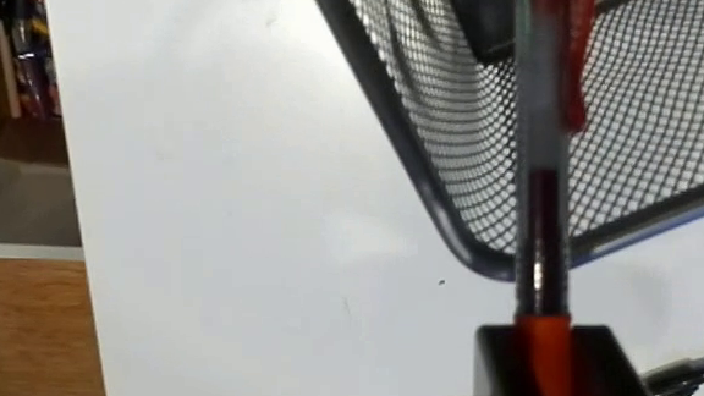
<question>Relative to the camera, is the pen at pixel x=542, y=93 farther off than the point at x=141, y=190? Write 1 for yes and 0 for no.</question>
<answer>0</answer>
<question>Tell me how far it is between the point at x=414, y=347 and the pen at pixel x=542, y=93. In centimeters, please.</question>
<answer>20.3 cm</answer>
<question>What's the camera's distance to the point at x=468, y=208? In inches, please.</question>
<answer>7.9 in</answer>
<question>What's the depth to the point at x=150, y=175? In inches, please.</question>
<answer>12.7 in</answer>
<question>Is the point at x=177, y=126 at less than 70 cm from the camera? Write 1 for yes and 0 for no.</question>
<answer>1</answer>
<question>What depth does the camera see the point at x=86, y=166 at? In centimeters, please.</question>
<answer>32.2 cm</answer>
